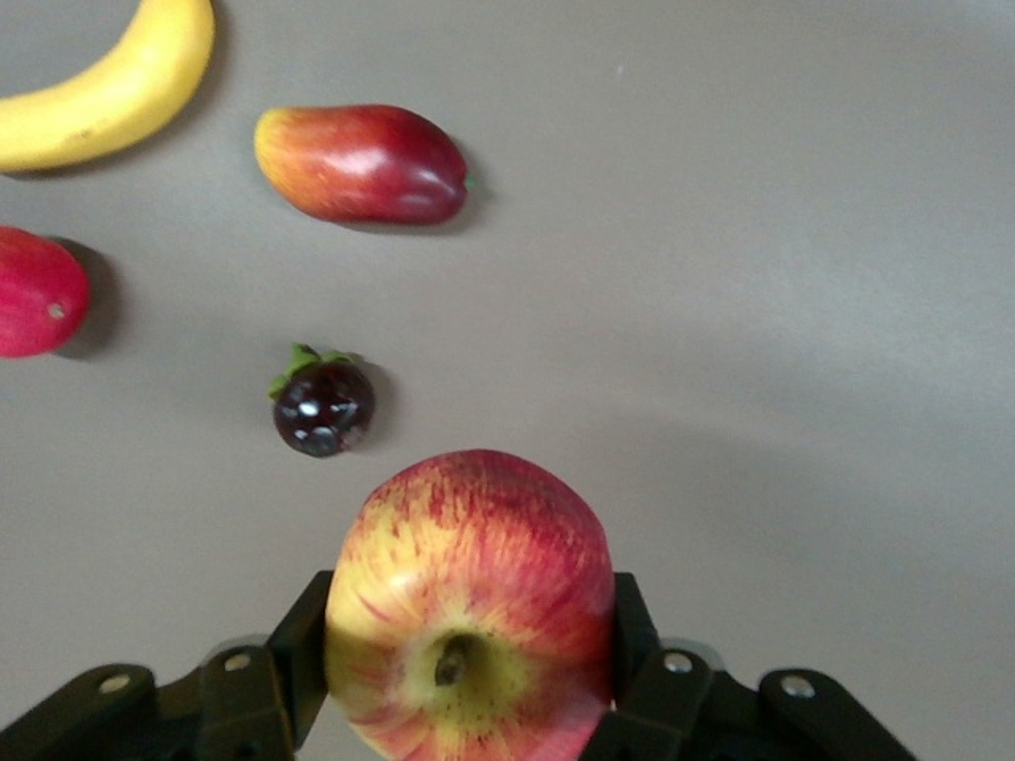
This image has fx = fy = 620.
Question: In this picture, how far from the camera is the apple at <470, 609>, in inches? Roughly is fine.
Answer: Approximately 5 inches.

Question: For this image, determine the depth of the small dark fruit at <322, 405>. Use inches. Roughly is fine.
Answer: Approximately 14 inches.

